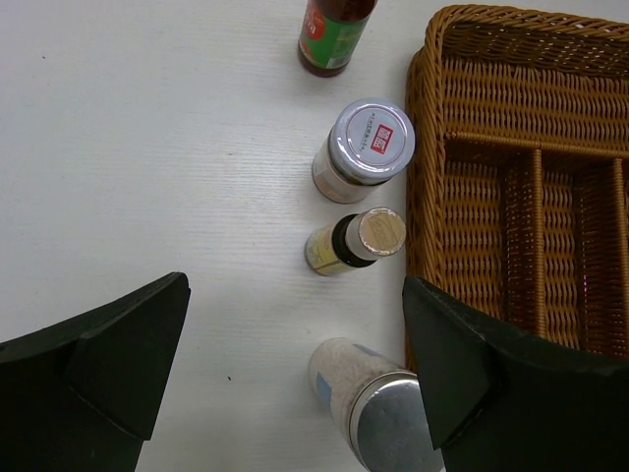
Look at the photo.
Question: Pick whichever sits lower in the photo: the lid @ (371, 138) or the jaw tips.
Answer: The jaw tips

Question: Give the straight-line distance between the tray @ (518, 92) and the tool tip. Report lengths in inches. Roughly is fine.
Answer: Approximately 15 inches

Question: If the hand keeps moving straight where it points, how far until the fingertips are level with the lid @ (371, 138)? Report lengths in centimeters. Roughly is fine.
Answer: Approximately 15 centimeters

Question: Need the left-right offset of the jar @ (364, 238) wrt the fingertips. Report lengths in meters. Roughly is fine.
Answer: 0.04 meters right

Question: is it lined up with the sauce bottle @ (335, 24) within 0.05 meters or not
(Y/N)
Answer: Y

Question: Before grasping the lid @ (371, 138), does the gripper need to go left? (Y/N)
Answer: N

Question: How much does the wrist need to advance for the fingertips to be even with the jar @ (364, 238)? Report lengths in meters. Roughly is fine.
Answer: Approximately 0.05 meters

